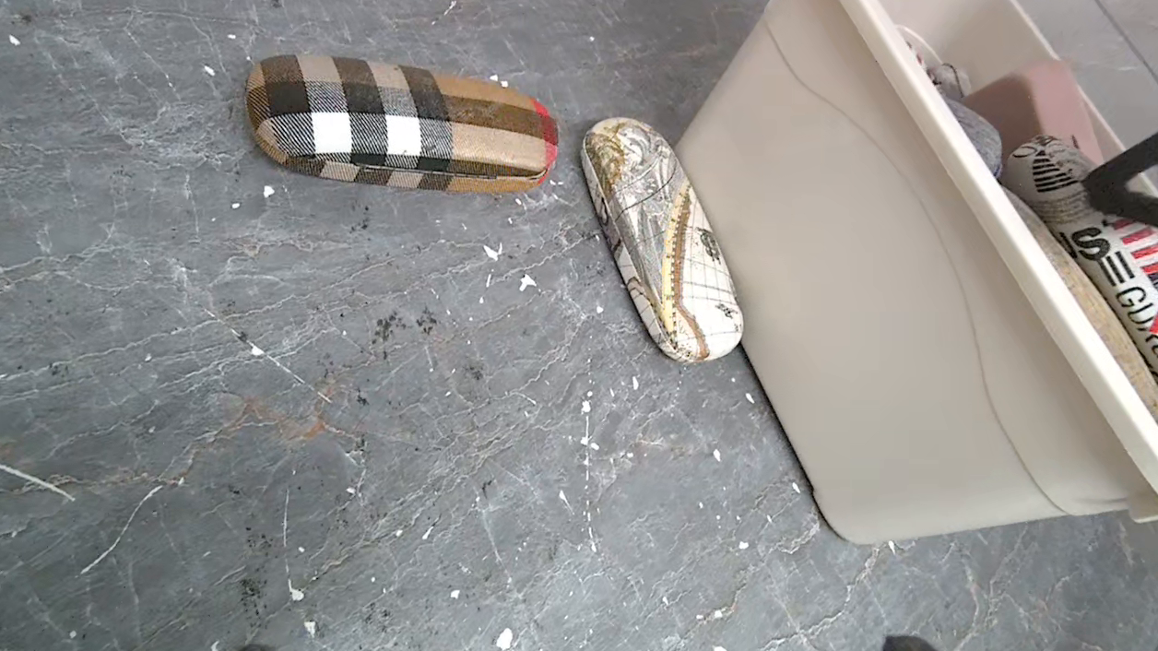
> The plaid case @ (348, 119) — how long is it?
~153 mm
> Tell me the width of the plaid case @ (348, 119) in the real world.
~59 mm
> What is the distance between the camera and the plaid case @ (348, 119)?
~285 mm
